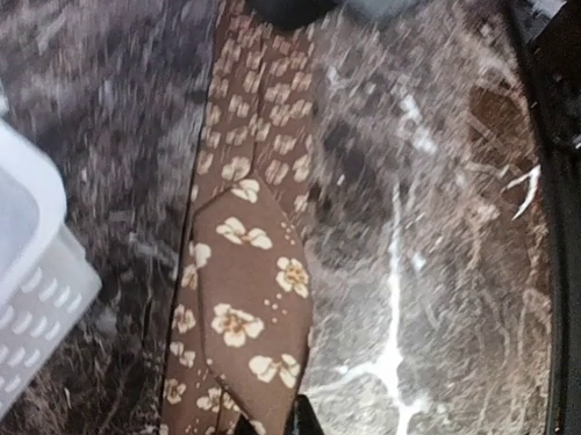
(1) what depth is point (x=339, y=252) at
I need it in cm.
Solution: Roughly 19.8 cm.
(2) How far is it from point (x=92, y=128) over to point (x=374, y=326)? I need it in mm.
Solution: Looks like 182 mm.
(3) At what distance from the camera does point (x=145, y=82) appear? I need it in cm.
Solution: Its depth is about 21.6 cm.
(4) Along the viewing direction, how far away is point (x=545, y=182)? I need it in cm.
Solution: About 25.0 cm from the camera.
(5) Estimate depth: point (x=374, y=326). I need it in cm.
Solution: 18.7 cm.
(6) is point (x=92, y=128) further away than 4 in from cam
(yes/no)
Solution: Yes
